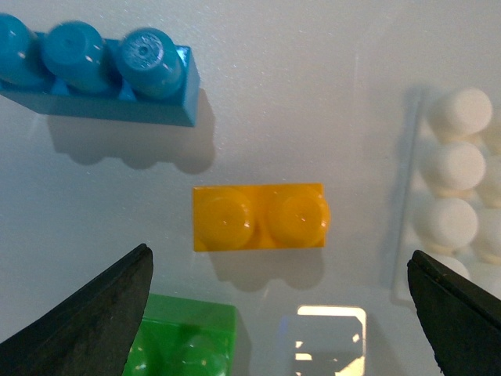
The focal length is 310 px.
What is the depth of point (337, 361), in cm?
18.6
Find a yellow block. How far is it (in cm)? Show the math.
Location: (260, 217)
Opposite edges: (194, 219), (329, 214)
Apparent span = sqrt((329 - 194)^2 + (219 - 214)^2) = 135 px
Physical span: about 5.6 cm
Distance = focal length * physical span / apparent span = 310 * 5.6 / 135 = 12.9 cm
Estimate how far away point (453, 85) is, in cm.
20.0
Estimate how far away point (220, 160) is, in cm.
19.2
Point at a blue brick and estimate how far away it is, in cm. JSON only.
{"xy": [98, 70], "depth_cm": 13.6}
